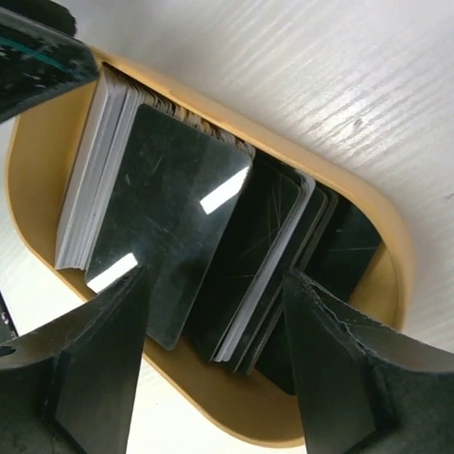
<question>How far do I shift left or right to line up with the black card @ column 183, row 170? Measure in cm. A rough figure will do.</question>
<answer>Left by 1 centimetre</answer>
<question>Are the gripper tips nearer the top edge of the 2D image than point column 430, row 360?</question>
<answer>Yes</answer>
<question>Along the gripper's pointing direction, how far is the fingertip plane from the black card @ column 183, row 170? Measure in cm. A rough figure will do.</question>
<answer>3 centimetres</answer>
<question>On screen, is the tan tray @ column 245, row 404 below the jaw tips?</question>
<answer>Yes</answer>
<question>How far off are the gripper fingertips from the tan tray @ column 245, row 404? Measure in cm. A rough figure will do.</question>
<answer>6 centimetres</answer>
